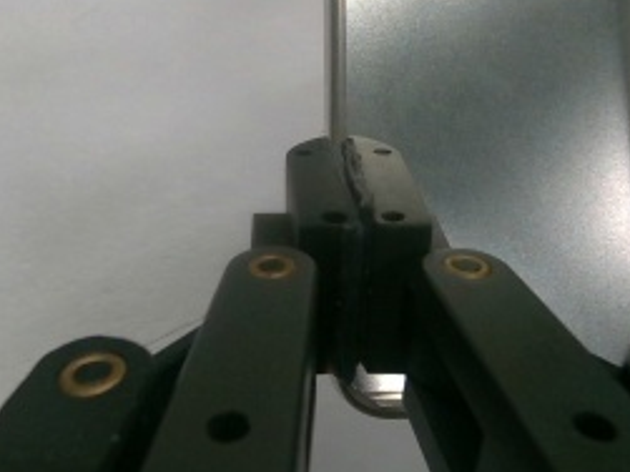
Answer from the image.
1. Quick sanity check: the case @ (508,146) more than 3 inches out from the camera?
Yes.
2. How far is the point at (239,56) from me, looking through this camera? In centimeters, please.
Maybe 25.8 centimeters.
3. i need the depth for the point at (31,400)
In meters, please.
Approximately 0.058 meters.
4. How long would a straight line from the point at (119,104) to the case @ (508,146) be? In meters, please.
0.158 meters or so.
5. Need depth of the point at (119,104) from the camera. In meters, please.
I'd say 0.227 meters.
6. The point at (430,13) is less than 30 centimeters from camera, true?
Yes.
